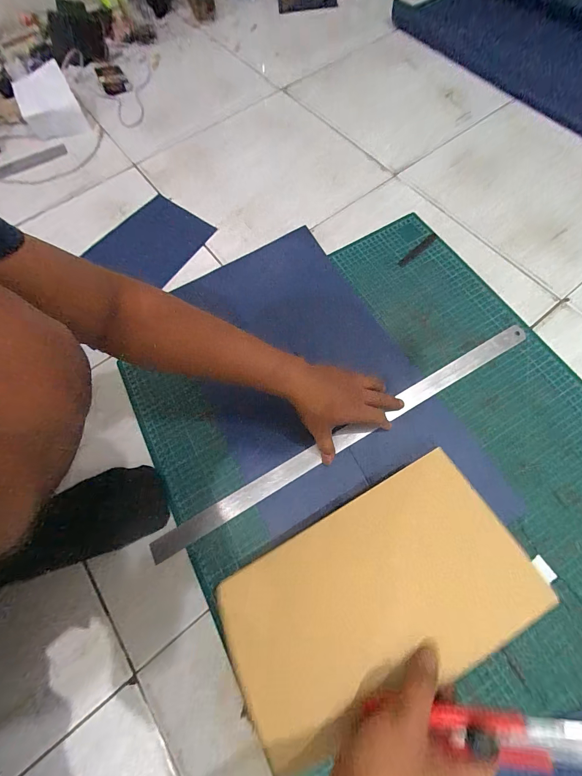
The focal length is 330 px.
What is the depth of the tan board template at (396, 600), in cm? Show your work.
Edges: (240, 693), (506, 528)
Actual span ≈ 31.7 cm
Apparent span = sqrt((506 - 240)^2 + (693 - 528)^2) = 313 px
Depth = focal length * actual span / apparent span = 330 * 31.7 / 313 = 33.4 cm
